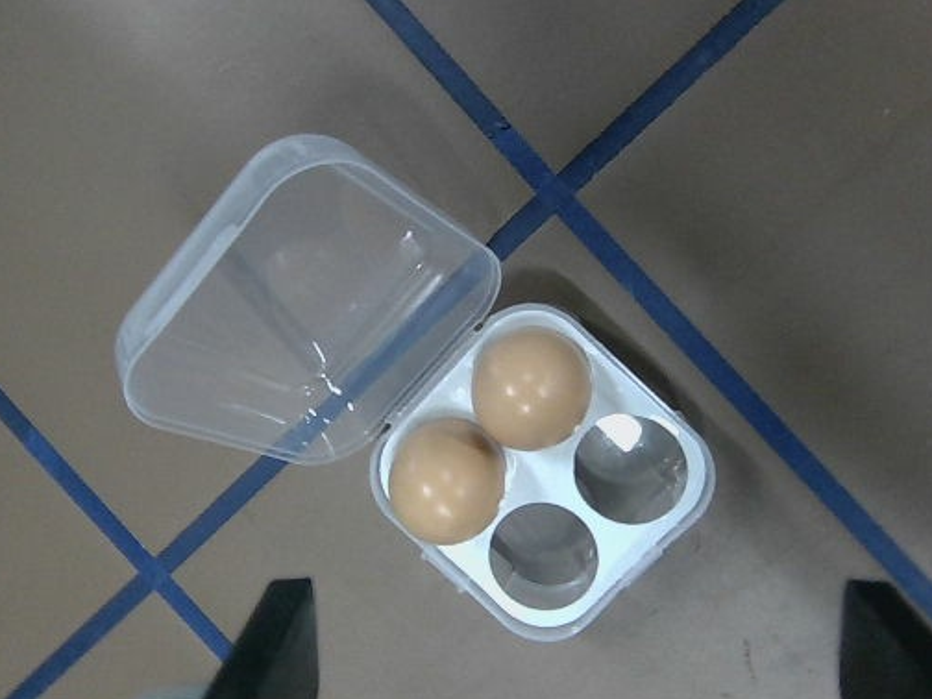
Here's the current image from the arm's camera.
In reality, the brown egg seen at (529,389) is 0.04 meters wide.
